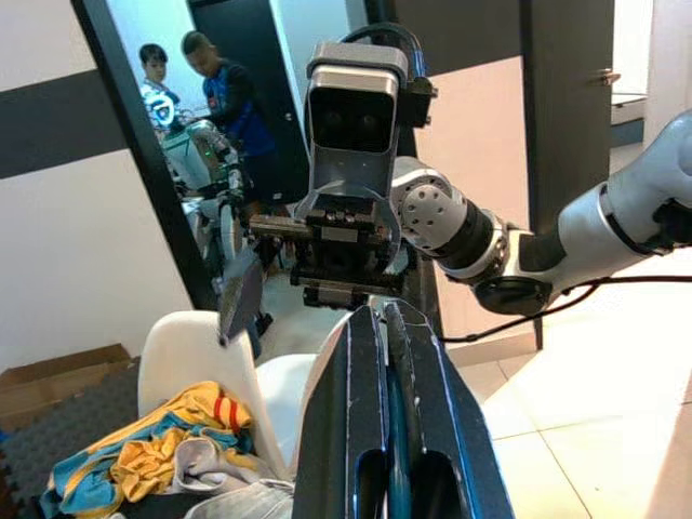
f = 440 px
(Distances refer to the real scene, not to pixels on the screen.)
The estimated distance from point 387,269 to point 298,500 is 17.7 centimeters.
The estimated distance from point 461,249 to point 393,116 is 18.3 centimeters.
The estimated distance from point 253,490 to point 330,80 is 69.8 centimeters.
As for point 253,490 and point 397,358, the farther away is point 253,490.
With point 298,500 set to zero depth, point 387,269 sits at 17.2 centimeters.
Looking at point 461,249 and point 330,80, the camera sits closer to point 330,80.
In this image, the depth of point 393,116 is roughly 20.3 centimeters.
